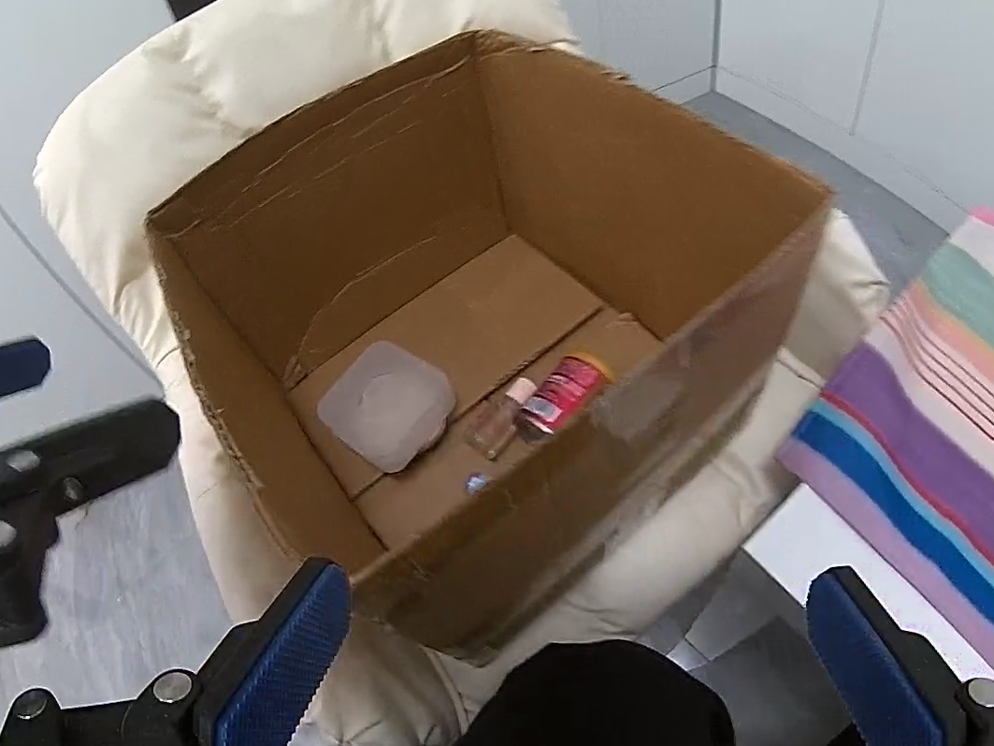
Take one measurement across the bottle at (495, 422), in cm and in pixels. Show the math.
Physical size ≈ 6.4 cm
Endpoints: (478, 451), (525, 377)
Size in the image = sqrt((525 - 478)^2 + (451 - 377)^2) = 88 px
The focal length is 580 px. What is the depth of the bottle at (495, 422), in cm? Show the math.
Distance = focal length * physical size / size in the image = 580 * 6.4 / 88 = 42.2 cm
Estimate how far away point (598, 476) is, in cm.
23.8
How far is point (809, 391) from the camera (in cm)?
42.2
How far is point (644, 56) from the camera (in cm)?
113.1
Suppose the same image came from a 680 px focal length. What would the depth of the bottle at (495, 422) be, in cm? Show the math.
Distance = focal length * physical size / size in the image = 680 * 6.4 / 88 = 49.5 cm
